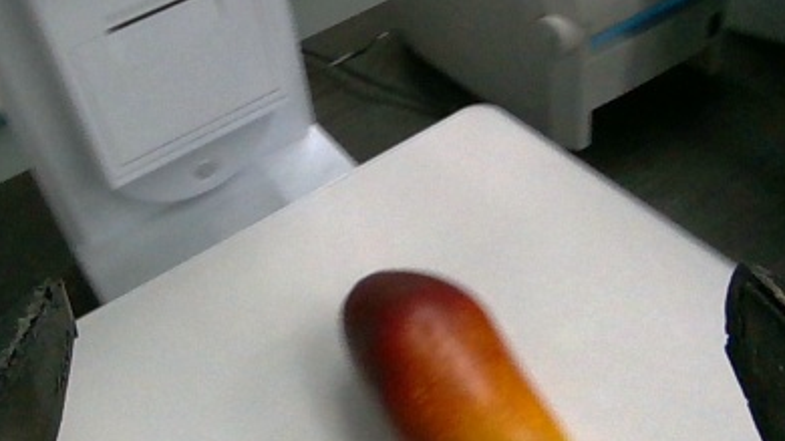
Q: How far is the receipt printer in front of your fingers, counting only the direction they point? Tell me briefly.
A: Close to 31.7 cm.
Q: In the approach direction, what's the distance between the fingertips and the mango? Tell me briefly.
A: Roughly 13.8 cm.
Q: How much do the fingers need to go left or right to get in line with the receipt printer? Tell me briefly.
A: 10.2 cm to the left, roughly.
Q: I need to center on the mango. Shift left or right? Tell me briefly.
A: Looks like right.
